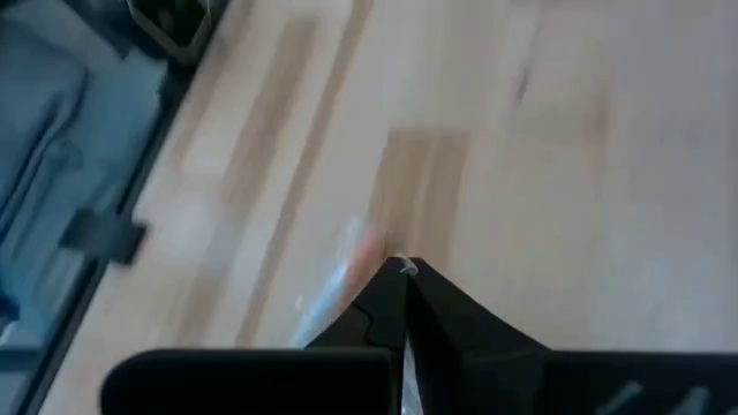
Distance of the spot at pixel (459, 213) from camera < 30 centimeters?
Yes

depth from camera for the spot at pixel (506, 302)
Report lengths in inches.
5 inches

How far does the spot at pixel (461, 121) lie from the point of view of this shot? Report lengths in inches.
7 inches

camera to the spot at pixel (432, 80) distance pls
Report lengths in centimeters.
18 centimeters

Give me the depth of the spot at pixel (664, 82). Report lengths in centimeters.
15 centimeters

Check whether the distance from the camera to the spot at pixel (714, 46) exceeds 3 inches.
Yes

